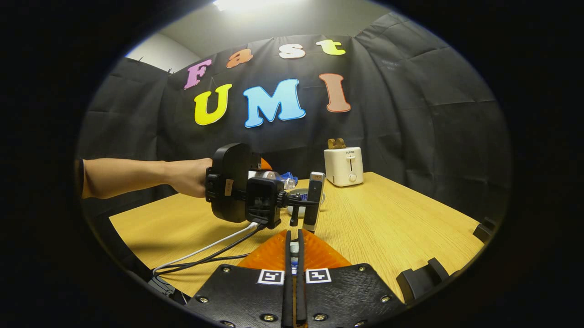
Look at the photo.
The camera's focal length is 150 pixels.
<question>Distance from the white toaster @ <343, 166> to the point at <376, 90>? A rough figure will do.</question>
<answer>63 cm.</answer>
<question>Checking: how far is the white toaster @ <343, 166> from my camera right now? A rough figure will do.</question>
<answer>53 cm.</answer>
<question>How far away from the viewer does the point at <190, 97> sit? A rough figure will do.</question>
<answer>78 cm.</answer>
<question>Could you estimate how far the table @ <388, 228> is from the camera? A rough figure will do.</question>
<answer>21 cm.</answer>
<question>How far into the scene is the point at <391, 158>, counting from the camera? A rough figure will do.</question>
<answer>67 cm.</answer>
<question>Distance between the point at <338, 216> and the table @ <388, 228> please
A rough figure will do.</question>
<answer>13 cm.</answer>
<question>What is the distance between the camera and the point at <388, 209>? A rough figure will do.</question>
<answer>28 cm.</answer>
